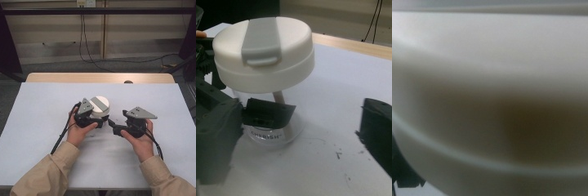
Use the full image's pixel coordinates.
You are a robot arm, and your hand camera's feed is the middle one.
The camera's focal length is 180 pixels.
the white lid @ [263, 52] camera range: 11.1cm.
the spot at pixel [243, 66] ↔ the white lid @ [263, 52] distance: 1.7cm.
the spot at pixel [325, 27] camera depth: 146.1cm.
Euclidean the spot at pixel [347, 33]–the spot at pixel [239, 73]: 145.2cm.
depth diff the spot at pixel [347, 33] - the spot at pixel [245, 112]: 128.4cm.
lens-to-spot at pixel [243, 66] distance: 11.6cm.
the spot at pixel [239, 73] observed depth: 12.0cm.
